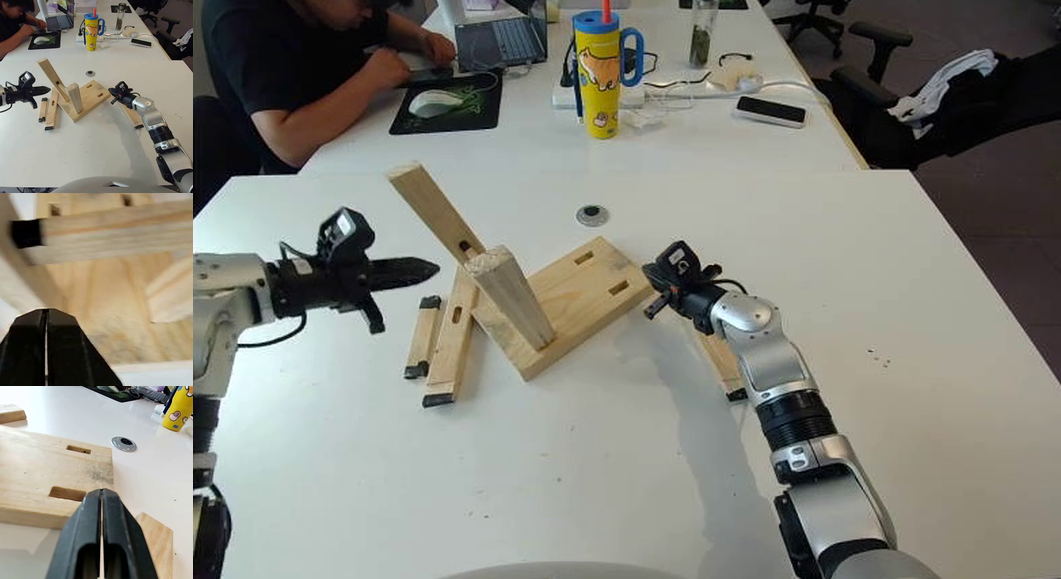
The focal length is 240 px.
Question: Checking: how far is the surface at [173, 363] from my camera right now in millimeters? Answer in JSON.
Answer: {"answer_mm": 197}

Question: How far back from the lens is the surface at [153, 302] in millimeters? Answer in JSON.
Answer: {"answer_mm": 208}

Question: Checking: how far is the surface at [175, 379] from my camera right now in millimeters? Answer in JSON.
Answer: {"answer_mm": 206}

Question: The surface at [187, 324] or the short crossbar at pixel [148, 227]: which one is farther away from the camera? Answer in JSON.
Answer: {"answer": "surface at [187, 324]"}

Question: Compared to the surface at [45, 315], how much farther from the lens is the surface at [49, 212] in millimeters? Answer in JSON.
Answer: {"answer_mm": 188}

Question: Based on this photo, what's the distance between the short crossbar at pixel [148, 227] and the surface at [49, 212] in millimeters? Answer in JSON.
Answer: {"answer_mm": 194}

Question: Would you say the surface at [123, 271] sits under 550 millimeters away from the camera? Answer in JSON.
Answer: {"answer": true}

